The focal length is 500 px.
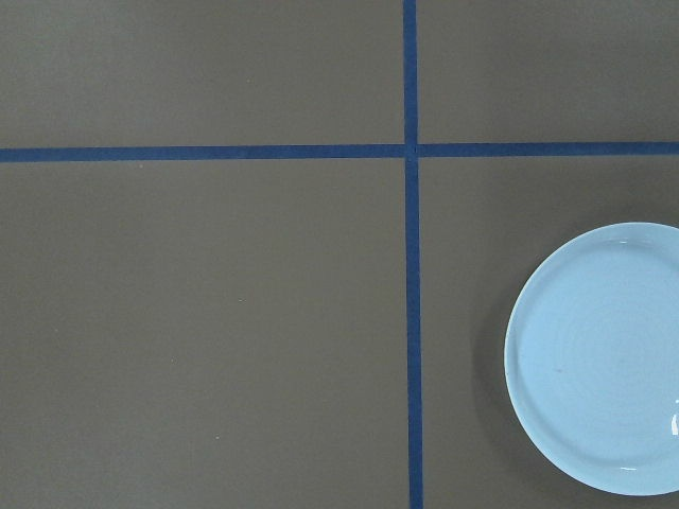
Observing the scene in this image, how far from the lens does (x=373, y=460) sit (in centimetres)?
36.5

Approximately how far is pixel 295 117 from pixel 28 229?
218mm

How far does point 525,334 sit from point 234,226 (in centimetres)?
22.8

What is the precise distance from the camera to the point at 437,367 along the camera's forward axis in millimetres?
368

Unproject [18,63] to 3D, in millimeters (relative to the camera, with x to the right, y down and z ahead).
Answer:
(-246, -154, 382)

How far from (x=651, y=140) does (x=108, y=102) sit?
0.41 metres

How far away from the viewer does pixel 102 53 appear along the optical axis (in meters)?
0.38

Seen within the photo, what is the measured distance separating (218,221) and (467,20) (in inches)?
9.60

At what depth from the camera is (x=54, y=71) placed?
1.252 feet

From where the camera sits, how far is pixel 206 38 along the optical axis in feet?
1.25

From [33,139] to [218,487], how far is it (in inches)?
11.63

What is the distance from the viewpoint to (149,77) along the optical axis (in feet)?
1.25

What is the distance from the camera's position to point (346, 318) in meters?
0.37

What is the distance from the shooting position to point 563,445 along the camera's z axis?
354mm

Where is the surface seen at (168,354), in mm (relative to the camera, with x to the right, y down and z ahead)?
(-126, 67, 370)

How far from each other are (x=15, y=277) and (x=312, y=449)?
10.07 inches

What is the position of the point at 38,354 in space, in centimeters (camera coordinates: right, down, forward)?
(-22.3, 6.7, 37.0)

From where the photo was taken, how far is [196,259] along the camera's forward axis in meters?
0.37
